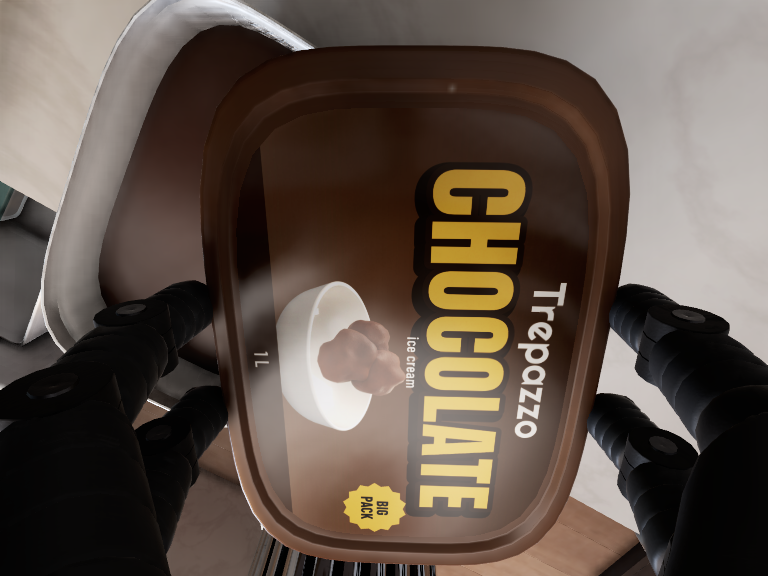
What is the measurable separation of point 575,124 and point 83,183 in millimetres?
174

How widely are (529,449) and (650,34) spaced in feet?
0.688

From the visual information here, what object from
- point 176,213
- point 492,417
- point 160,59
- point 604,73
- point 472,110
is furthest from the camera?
point 604,73

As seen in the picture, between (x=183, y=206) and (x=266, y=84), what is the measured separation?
106 millimetres

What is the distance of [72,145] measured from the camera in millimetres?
239

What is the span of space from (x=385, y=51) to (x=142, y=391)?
0.092 metres

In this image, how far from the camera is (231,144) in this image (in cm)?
11.0

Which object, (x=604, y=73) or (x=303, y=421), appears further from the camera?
(x=604, y=73)

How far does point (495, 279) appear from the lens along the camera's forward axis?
0.121m

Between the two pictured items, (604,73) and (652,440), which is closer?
(652,440)

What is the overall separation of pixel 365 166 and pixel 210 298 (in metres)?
0.059

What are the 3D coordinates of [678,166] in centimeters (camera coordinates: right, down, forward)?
(16.1, -6.6, 23.3)

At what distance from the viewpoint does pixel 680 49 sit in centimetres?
21.3

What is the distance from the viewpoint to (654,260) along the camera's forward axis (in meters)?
0.252

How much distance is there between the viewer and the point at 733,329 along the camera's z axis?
0.266 meters

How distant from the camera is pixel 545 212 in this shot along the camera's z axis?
0.114m

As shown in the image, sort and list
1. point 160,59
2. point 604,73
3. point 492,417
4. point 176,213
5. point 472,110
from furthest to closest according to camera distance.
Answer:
point 604,73 → point 176,213 → point 160,59 → point 492,417 → point 472,110

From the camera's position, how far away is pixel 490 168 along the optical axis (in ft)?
0.362

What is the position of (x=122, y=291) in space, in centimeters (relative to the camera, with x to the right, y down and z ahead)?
(-12.6, 0.2, 20.6)

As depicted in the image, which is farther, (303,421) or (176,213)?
(176,213)

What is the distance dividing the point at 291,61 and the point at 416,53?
0.098ft

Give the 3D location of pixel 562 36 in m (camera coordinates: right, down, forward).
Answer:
(0.089, -0.125, 0.213)

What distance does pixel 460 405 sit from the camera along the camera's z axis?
0.446 feet
